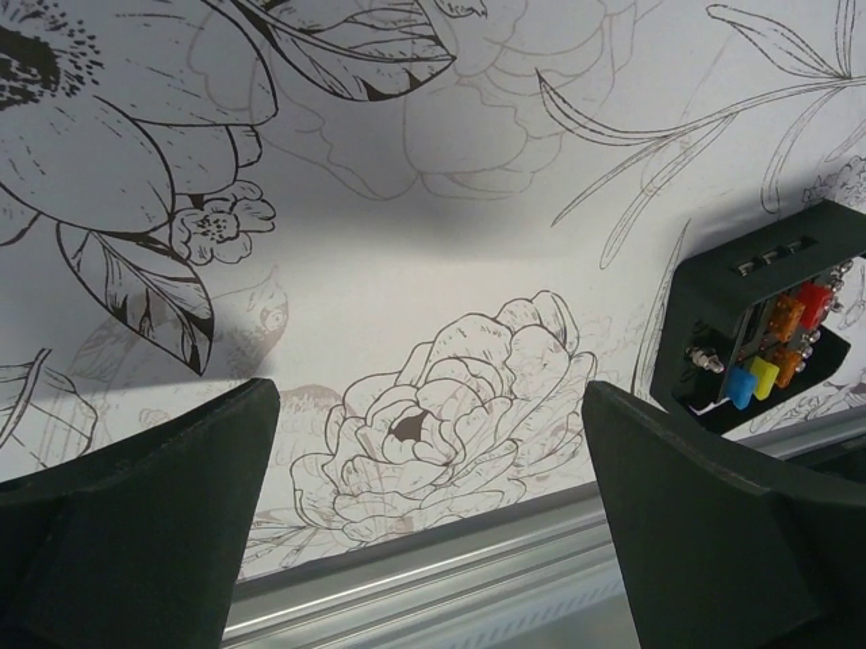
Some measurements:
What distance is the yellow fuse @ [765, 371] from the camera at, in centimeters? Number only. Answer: 22.9
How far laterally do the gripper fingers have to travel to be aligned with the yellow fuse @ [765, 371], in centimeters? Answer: 15.1 to the right
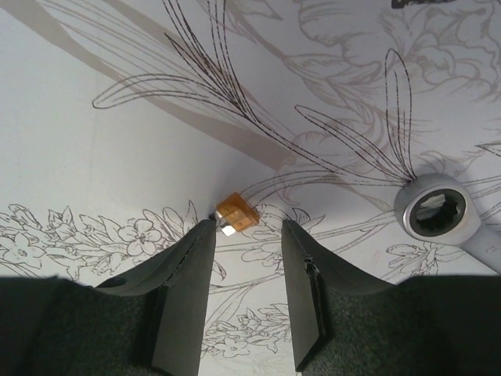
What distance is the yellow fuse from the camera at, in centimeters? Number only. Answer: 14.5
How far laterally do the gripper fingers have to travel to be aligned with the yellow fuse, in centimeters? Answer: 0.3 to the left
